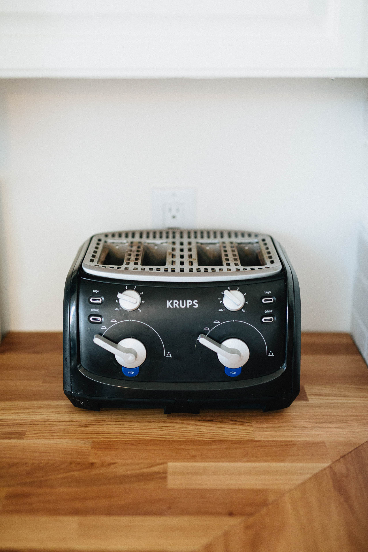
Measured from the camera, the white toaster lever at <228, 351> is 879 millimetres away.
Measured from the camera, the spot at <248, 362> is 894 millimetres away.
Measured from the camera, the toaster at <182, 321> is 884 millimetres away.
